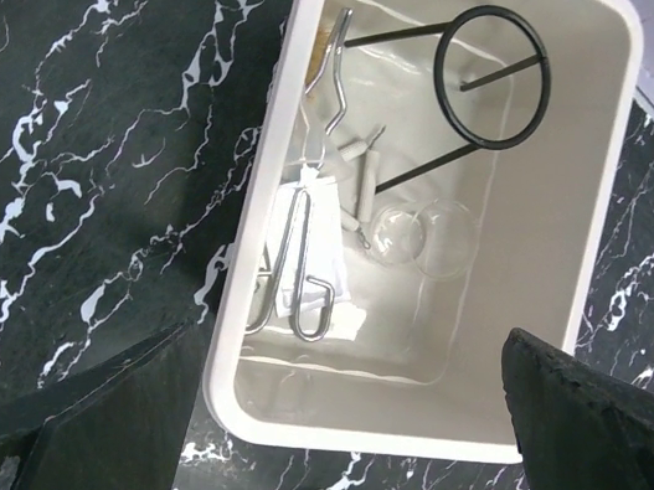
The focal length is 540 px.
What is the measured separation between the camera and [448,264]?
0.428 meters

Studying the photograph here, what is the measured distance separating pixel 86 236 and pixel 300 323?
0.523 ft

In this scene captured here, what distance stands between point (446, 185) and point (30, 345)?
0.322 meters

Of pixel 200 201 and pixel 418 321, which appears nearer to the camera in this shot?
pixel 200 201

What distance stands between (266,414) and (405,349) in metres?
0.193

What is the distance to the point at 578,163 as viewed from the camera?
1.100 ft

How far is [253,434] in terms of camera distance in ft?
0.831

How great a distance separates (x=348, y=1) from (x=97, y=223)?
22.3cm

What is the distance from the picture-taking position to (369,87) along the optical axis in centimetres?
41.3

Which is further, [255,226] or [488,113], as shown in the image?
[488,113]

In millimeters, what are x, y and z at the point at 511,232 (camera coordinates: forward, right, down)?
(378, 133, -9)

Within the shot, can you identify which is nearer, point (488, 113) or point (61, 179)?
point (61, 179)

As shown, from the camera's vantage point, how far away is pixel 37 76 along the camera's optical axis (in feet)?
1.133

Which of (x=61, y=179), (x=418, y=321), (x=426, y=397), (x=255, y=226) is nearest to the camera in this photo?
(x=255, y=226)

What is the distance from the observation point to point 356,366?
41.1 centimetres

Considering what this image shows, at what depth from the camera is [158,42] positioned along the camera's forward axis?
367 mm

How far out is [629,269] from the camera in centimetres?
52.4

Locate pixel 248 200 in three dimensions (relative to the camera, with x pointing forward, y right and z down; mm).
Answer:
(252, -36, -20)

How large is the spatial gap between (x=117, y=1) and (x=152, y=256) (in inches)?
6.54

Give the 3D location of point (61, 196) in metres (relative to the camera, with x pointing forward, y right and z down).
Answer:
(0.353, -0.169, -0.031)

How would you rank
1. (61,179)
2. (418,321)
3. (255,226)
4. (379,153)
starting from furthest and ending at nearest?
(418,321)
(379,153)
(61,179)
(255,226)

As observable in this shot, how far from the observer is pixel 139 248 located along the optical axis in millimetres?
370

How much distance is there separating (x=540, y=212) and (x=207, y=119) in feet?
0.778
